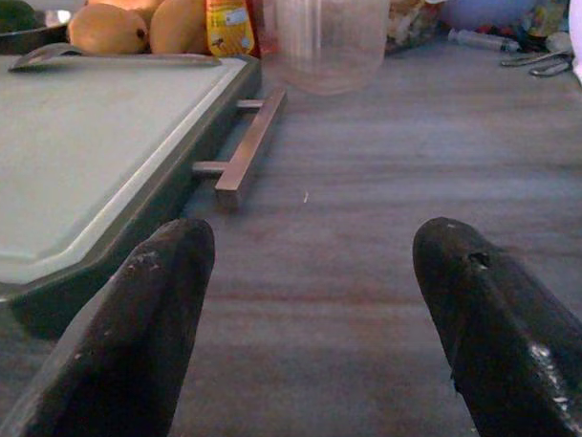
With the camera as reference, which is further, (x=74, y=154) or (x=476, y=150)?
(x=476, y=150)

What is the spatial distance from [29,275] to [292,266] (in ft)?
0.30

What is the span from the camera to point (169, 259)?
2.88 inches

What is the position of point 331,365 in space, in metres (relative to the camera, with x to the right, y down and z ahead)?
(0.013, 0.047, 0.124)

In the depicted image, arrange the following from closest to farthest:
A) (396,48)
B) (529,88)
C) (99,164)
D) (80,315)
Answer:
(80,315) → (99,164) → (529,88) → (396,48)

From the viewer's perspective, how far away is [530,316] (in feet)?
0.20

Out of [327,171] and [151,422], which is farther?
[327,171]

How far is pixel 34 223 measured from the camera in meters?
0.15

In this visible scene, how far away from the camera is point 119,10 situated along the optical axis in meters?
0.37

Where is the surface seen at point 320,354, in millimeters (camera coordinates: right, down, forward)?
(10, 45, 128)

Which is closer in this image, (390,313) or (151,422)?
(151,422)

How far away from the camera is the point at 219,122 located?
0.24m

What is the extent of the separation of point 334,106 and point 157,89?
0.13m

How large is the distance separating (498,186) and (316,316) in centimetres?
12.6

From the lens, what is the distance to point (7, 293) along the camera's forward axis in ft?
0.41

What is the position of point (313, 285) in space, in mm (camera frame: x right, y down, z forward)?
(9, 26, 150)

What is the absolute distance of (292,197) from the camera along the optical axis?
0.20 meters

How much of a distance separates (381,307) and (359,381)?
3.0 cm

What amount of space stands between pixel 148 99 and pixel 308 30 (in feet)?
0.42

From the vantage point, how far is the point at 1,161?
190 mm

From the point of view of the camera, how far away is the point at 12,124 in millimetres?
226

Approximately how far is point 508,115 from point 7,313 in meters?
0.30

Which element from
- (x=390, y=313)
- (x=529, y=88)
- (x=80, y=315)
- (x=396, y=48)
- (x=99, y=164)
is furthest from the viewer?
(x=396, y=48)
